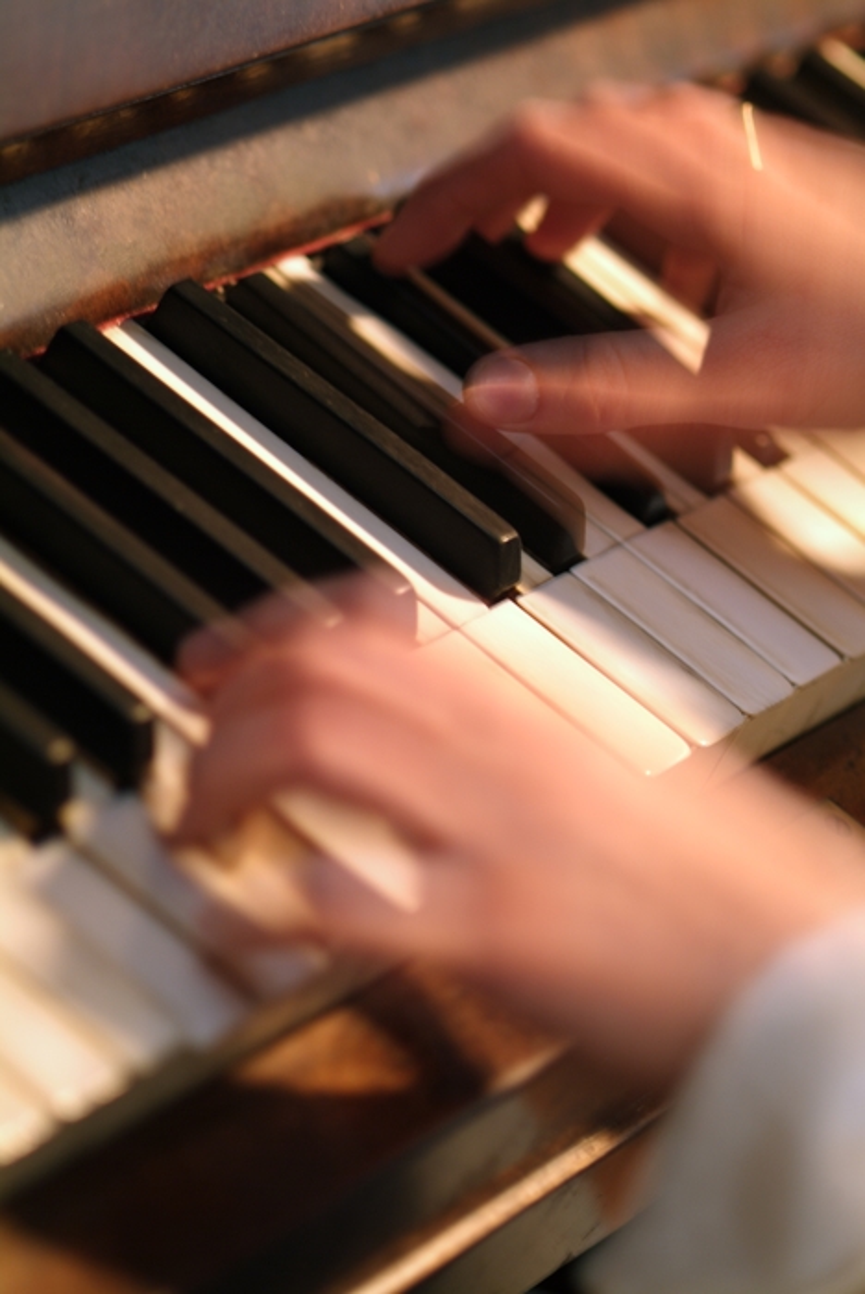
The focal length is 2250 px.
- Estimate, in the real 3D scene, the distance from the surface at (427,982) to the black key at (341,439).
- 111 millimeters
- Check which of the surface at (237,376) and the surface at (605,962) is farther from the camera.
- Farther: the surface at (237,376)
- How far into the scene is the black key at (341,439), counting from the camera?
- Approximately 422 millimeters.
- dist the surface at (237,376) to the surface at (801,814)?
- Looks like 134 millimeters.
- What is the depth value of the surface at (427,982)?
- Maybe 364 millimeters.
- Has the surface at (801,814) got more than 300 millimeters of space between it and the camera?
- yes
